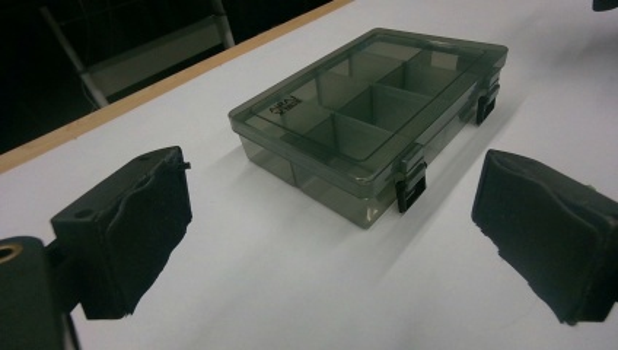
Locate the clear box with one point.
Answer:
[365, 110]

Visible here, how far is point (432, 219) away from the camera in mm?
199

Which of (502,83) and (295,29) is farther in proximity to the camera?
(295,29)

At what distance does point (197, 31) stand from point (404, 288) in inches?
75.94

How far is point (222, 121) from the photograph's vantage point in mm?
329

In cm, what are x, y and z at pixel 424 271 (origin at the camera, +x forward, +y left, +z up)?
(17.4, -6.4, -5.3)

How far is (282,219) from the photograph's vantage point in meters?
0.217

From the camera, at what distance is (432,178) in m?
0.226

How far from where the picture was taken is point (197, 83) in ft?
1.342

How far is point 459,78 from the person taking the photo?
23.6cm

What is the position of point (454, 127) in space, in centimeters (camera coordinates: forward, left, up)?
(24.4, -11.2, 3.7)

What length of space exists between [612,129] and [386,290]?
8.80 inches

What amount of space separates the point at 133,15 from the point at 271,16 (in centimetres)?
87.1

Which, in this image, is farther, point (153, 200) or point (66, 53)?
point (66, 53)

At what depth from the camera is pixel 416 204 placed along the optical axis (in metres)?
0.210

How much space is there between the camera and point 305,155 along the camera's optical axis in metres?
0.196

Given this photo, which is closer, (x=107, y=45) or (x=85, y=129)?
(x=85, y=129)

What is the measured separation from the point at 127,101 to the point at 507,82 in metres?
0.475
